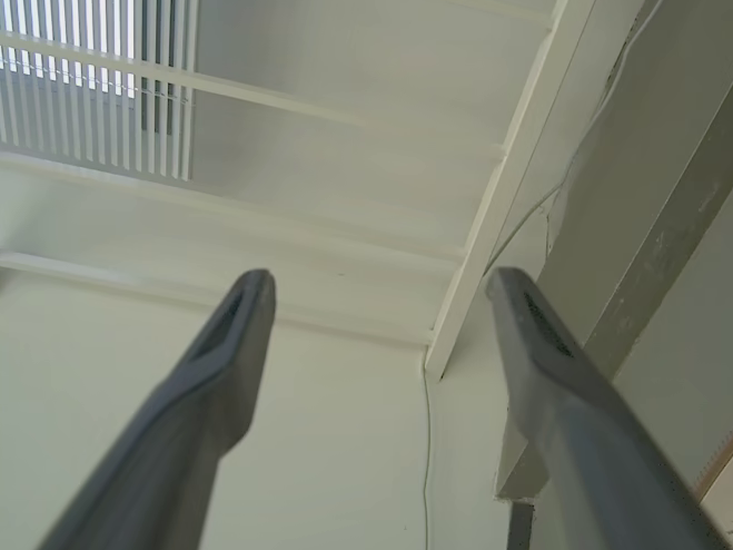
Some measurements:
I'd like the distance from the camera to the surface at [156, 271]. I'd estimate 1015 millimetres.
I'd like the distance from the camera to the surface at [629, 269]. I'd estimate 759 millimetres.
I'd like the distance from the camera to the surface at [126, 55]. I'd estimate 833 millimetres.
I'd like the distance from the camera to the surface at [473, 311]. I'd estimate 1098 millimetres.
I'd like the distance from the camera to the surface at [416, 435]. I'd estimate 1044 millimetres.
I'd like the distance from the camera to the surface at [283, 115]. I'd estimate 1023 millimetres.
